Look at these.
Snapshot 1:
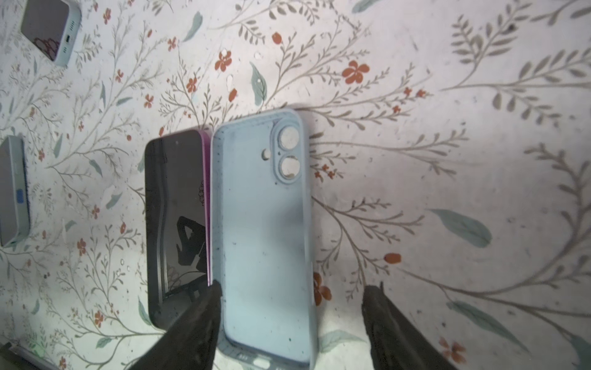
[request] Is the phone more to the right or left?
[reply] Left.
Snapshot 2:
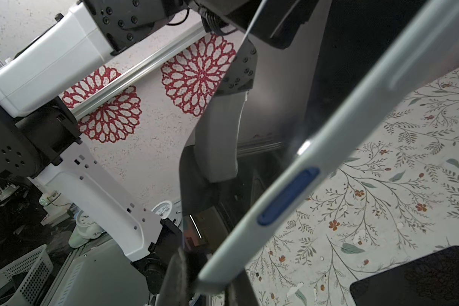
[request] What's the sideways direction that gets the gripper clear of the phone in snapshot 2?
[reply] Left.
